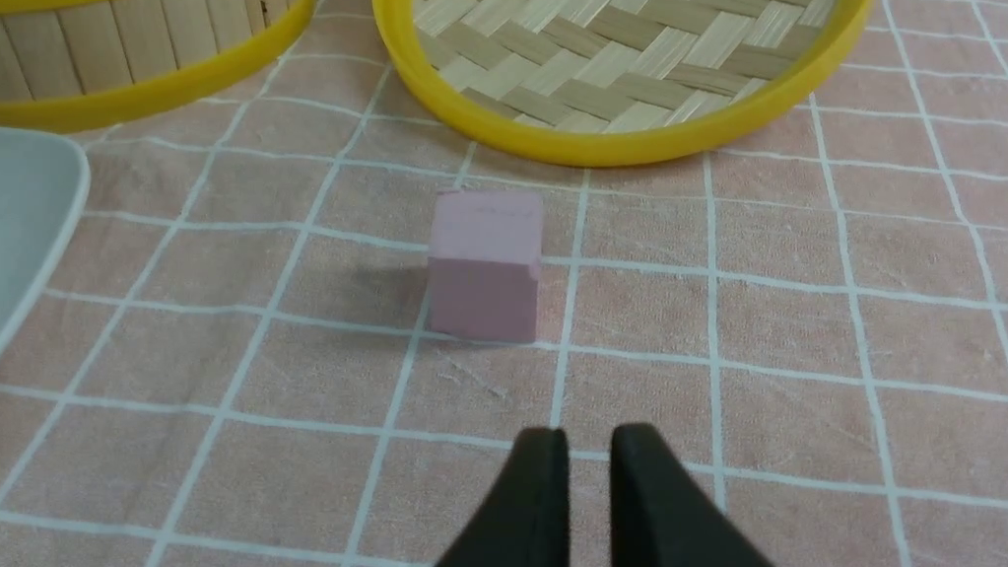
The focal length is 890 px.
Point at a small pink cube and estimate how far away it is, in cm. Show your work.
Position in the image: (489, 222)
Opposite edges: (479, 339), (489, 191)
Apparent size = √((489 − 479)² + (339 − 191)²) = 148 px
Actual size ≈ 4.8 cm
Depth = focal length × actual size / apparent size = 890 × 4.8 / 148 = 28.9 cm
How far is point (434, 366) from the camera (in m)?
0.280
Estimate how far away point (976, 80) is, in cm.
42.1
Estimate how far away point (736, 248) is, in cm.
32.5
